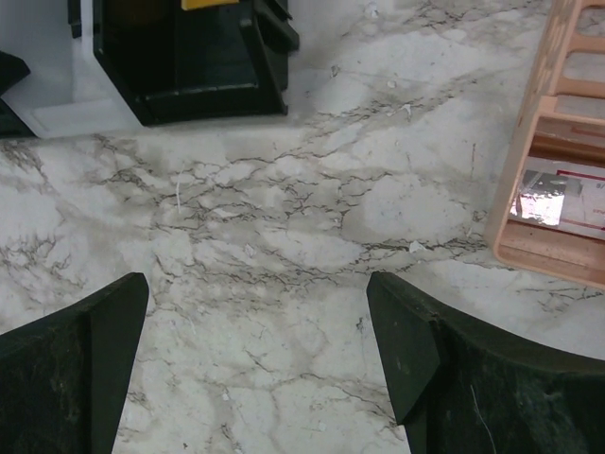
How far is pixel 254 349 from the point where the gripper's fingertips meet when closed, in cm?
18.9

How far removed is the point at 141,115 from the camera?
299 millimetres

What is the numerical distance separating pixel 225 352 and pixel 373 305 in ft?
0.704

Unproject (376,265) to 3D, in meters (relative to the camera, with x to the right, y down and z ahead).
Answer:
(0.050, 0.026, 0.284)

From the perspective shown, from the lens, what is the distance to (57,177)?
38.9 centimetres

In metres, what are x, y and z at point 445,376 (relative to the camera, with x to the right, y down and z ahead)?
(0.030, 0.032, 0.088)

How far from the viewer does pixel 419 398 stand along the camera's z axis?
0.104 metres

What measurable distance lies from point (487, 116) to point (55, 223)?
0.390 m

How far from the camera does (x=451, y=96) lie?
26.4 centimetres

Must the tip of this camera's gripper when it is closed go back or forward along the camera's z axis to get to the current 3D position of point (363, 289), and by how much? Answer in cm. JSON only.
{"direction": "forward", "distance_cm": 14.0}

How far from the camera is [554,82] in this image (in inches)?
6.66

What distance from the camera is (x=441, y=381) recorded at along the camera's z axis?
9.1 cm

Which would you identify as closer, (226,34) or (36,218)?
(226,34)

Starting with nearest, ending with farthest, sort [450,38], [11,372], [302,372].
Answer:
[11,372], [450,38], [302,372]

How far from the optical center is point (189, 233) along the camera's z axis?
0.337 meters

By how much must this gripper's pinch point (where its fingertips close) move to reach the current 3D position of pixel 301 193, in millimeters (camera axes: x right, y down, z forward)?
(15, -44, 153)

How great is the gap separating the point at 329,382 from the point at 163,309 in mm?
155

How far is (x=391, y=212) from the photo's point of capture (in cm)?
27.9

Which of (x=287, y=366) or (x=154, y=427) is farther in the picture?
(x=154, y=427)

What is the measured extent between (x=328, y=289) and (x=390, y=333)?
17.1 centimetres

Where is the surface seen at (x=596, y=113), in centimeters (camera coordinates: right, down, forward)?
(16.4, -6.4, 23.8)

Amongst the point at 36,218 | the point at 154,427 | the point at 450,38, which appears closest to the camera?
the point at 450,38

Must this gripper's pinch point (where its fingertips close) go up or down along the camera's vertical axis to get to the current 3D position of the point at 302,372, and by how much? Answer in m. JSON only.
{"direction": "down", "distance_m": 0.090}

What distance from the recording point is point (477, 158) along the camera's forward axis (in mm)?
260

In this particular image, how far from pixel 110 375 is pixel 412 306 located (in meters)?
0.085

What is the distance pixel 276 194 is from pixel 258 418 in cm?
17.7

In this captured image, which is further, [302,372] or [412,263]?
[302,372]
